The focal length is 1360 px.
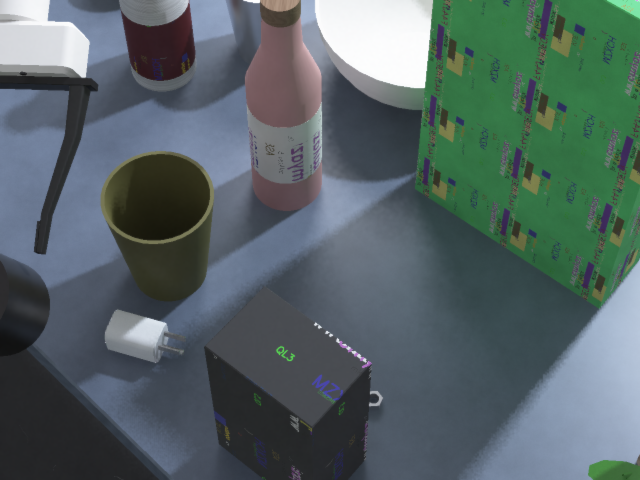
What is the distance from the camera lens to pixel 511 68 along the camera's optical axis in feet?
3.186

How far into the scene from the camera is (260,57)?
40.58 inches

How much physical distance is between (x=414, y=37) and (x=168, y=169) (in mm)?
310

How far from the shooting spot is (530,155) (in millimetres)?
1027

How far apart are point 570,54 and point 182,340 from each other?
378 mm

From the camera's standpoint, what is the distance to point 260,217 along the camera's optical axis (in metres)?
1.158

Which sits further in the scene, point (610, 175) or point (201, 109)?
point (201, 109)

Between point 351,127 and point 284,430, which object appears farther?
point 351,127

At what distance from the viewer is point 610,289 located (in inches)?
43.28

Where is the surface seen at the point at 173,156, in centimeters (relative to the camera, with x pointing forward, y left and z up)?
(106.3, 11.5, 6.5)

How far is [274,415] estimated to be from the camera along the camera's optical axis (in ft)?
2.991

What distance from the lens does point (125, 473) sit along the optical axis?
1.819 m

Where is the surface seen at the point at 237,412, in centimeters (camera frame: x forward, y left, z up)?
(96.0, 5.8, -12.2)

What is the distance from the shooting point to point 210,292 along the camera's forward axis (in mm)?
1118

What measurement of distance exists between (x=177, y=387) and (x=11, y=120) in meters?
0.313

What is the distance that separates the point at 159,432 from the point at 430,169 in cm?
31.2
